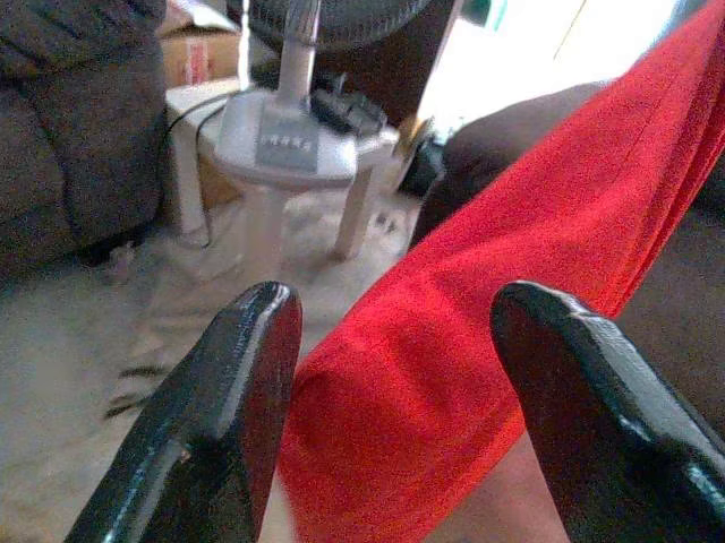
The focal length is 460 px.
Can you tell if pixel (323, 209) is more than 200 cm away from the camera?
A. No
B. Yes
A. No
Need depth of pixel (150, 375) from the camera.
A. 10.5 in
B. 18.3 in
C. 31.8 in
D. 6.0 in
C. 31.8 in
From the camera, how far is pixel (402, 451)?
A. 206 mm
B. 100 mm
B. 100 mm
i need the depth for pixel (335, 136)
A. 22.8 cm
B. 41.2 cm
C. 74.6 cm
C. 74.6 cm
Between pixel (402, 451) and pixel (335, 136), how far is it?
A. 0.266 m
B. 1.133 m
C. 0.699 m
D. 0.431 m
C. 0.699 m
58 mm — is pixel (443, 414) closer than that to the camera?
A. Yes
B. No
B. No
